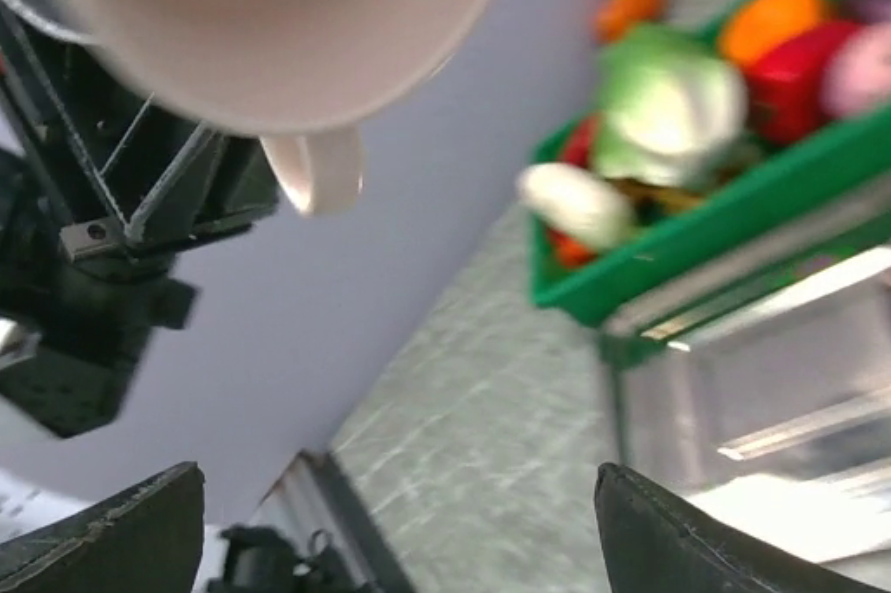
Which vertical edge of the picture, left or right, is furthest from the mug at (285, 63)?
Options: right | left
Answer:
right
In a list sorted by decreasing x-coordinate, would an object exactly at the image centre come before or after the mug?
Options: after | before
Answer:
before
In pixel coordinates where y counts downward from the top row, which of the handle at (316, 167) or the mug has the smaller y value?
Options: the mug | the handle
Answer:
the mug
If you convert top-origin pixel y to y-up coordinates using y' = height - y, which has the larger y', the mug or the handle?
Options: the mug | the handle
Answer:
the mug
